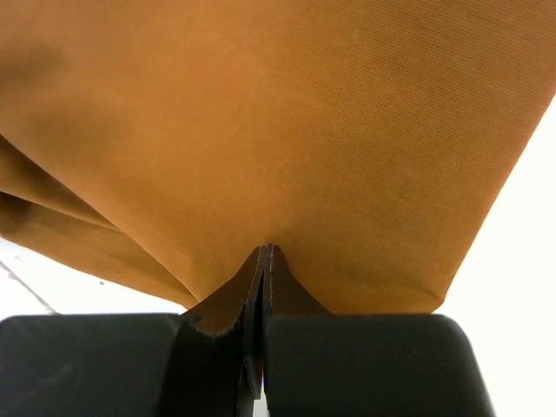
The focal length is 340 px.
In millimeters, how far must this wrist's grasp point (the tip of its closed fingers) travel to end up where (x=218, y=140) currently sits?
55

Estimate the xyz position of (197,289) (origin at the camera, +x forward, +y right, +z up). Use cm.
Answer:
(15.0, -3.6, -3.4)

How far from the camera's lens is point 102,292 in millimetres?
205

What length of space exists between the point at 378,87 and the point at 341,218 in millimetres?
49

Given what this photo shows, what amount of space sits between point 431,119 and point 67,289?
0.227m

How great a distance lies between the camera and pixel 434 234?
121mm

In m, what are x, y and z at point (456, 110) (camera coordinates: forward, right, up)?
(0.114, 0.059, 0.034)

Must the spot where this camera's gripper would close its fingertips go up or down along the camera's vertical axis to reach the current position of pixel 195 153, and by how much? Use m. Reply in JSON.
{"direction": "up", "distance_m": 0.046}

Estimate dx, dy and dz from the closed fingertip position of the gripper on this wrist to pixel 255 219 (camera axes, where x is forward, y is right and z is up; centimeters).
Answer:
(-0.3, -0.5, 1.6)

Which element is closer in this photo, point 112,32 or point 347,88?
point 347,88

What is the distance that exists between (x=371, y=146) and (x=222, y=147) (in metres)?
0.064

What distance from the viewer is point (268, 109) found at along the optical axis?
0.460ft

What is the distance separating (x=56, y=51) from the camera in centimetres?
17.6

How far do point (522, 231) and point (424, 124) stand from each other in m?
0.056

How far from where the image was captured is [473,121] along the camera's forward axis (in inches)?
4.45

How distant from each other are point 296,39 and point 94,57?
108 mm

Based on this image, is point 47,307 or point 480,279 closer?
point 480,279

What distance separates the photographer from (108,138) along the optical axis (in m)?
0.172

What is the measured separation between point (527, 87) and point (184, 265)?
0.474 ft

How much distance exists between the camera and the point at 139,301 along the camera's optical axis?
194 millimetres

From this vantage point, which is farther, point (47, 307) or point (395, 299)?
point (47, 307)

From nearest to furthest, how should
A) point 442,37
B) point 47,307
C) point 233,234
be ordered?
point 442,37 < point 233,234 < point 47,307

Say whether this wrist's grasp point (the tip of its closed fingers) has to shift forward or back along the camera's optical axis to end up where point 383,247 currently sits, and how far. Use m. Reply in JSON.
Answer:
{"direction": "back", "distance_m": 0.024}

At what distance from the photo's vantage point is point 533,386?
0.402 feet

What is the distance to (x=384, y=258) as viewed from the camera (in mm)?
126

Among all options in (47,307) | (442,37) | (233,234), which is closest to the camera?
(442,37)

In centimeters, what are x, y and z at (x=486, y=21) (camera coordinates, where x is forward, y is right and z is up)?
(10.8, 6.6, 6.0)
